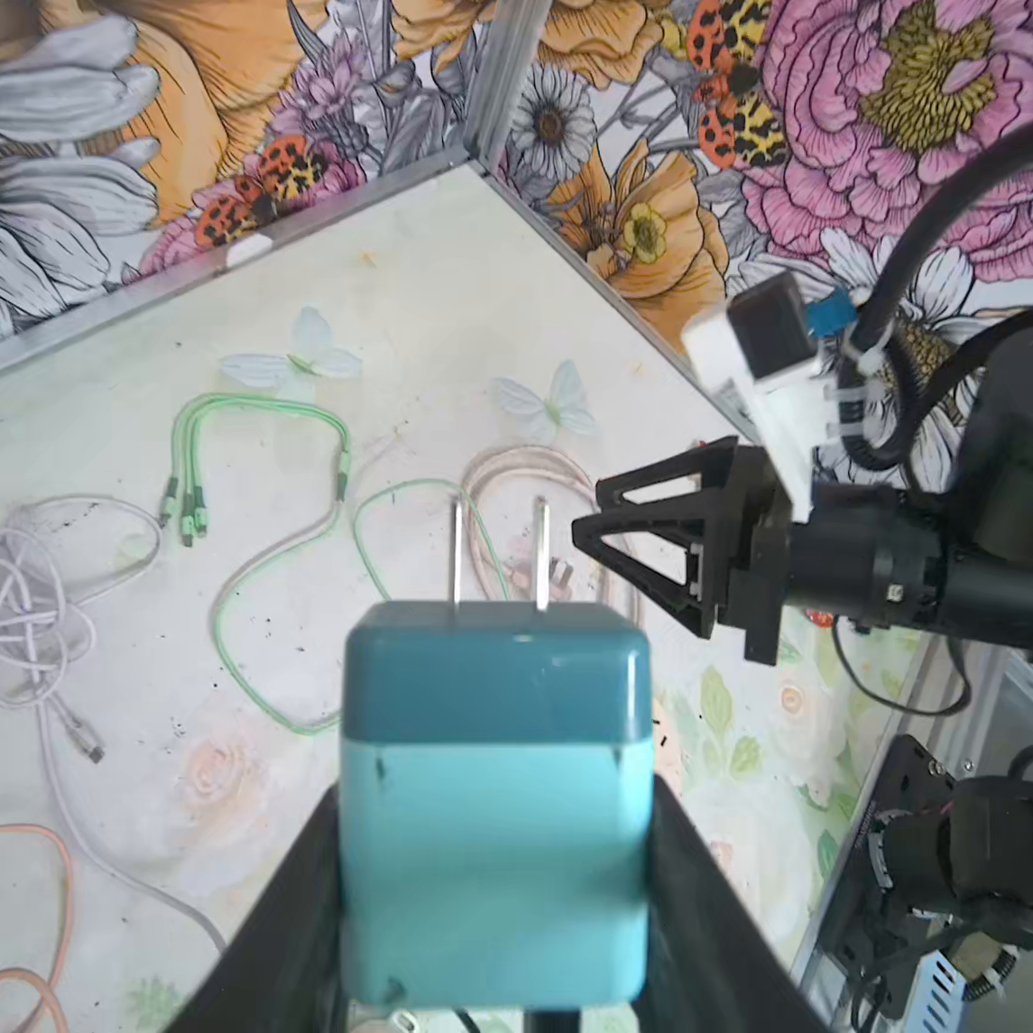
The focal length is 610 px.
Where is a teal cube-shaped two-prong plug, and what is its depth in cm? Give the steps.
Pixel: (494, 747)
Endpoints: (341, 792), (651, 796)
Apparent span = sqrt((651 - 341)^2 + (796 - 792)^2) = 310 px
True span: about 3.9 cm
Depth = focal length * true span / apparent span = 610 * 3.9 / 310 = 7.7 cm
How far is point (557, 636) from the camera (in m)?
0.08
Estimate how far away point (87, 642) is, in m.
0.40
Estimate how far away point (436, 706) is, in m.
0.07
